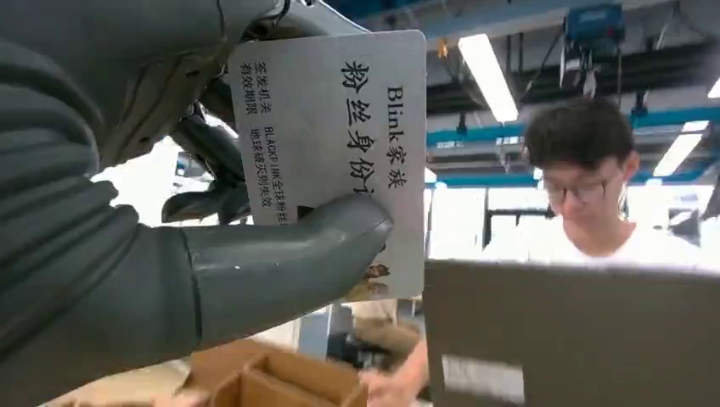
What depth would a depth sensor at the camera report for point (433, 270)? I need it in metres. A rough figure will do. 0.30
